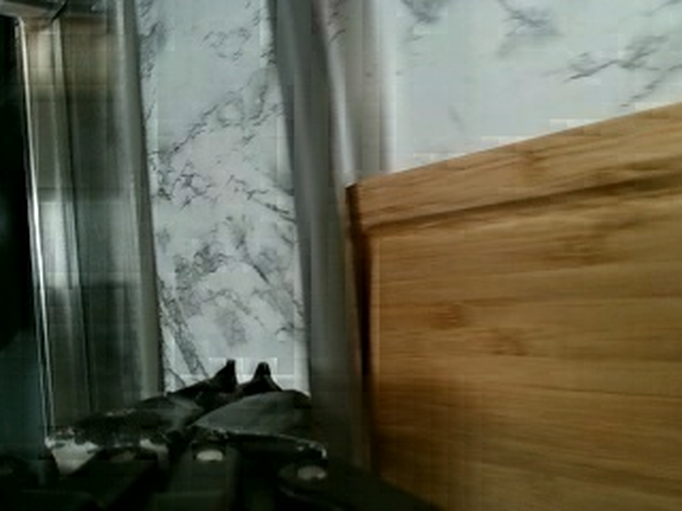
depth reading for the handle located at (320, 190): 20.0 cm
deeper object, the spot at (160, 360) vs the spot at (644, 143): the spot at (160, 360)
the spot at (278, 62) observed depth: 26.7 cm
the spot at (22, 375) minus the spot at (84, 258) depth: 5.2 cm
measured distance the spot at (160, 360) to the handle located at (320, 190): 19.1 cm
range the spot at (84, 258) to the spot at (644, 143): 27.7 cm
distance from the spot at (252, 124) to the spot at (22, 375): 22.2 cm
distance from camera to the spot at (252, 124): 28.2 cm
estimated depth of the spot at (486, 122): 19.5 cm
